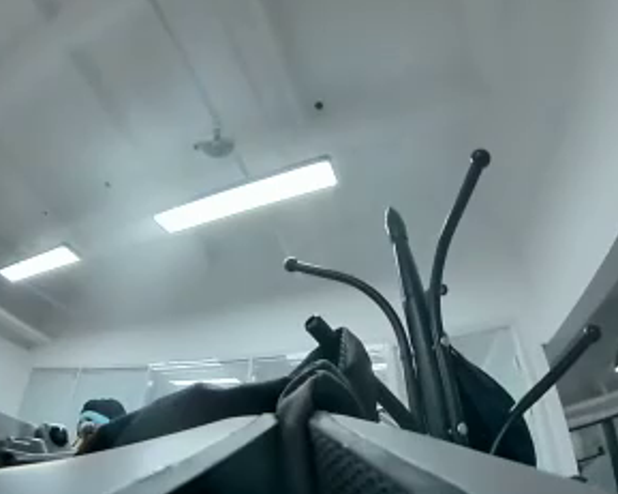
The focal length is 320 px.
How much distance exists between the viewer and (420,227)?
2845mm

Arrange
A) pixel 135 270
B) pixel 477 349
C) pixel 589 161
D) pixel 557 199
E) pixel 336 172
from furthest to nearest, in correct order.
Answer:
pixel 135 270, pixel 336 172, pixel 477 349, pixel 557 199, pixel 589 161

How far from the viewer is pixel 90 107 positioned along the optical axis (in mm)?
2224

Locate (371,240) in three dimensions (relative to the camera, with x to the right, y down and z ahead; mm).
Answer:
(583, -63, 2989)

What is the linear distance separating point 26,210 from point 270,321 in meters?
3.05

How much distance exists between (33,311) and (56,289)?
46.6 cm

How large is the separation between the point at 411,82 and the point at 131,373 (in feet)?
11.45

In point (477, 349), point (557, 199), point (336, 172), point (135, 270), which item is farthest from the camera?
point (135, 270)

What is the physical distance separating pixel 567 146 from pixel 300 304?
7.371ft

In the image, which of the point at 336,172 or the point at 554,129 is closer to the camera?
the point at 554,129

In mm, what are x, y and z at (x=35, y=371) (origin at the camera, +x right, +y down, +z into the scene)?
(-3362, 1494, 3043)

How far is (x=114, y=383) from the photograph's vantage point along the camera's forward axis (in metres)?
2.68

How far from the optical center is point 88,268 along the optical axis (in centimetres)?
331.9

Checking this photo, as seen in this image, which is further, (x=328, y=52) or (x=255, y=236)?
(x=255, y=236)

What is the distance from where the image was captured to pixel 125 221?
3062 millimetres

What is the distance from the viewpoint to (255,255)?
125.59 inches

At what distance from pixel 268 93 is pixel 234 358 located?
2136mm

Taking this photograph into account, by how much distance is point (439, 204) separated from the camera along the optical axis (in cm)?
273.4

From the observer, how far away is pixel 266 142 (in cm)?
253.4

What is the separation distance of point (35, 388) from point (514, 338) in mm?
4859

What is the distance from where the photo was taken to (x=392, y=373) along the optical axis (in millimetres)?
2159

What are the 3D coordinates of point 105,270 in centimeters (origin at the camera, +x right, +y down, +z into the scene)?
(-234.8, 25.5, 332.8)

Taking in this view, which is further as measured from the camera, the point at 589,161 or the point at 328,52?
the point at 328,52
